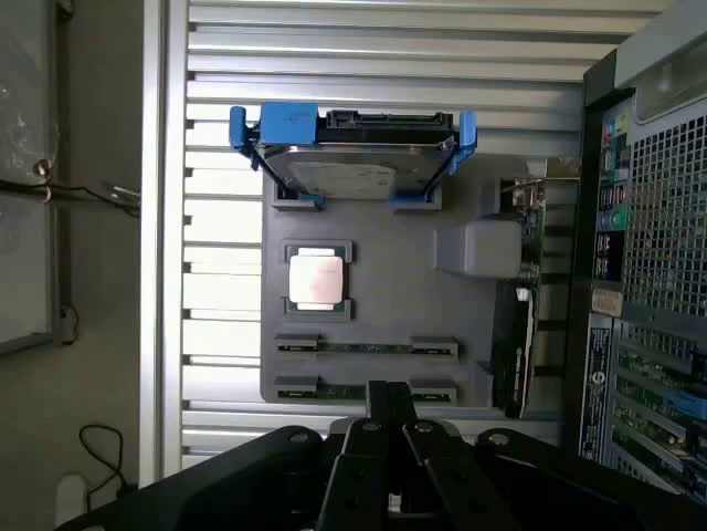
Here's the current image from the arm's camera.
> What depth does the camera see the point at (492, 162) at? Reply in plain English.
The point at (492, 162) appears at a camera distance of 35.5cm.
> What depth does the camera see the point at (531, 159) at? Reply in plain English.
The camera sees the point at (531, 159) at a depth of 35.9cm.
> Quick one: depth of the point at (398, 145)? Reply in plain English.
The depth at the point at (398, 145) is 20.8cm.
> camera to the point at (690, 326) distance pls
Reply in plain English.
The point at (690, 326) appears at a camera distance of 24.1cm.
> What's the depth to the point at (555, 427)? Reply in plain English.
Seen from the camera, the point at (555, 427) lies at a depth of 36.7cm.
